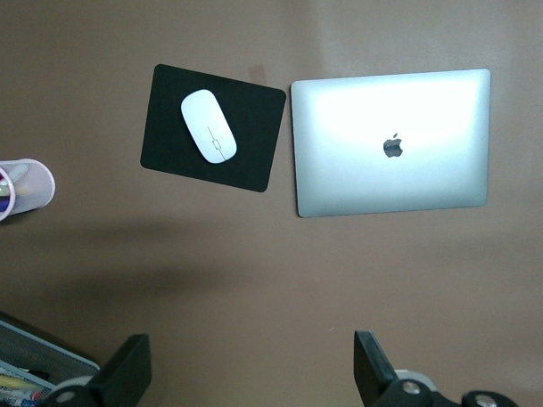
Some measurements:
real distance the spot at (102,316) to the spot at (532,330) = 0.746 m
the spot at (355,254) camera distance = 0.570 m
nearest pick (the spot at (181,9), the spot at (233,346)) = The spot at (181,9)
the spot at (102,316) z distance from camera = 0.595 m
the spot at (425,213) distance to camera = 0.558 m
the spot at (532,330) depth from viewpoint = 0.585 m
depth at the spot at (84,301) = 0.591 m
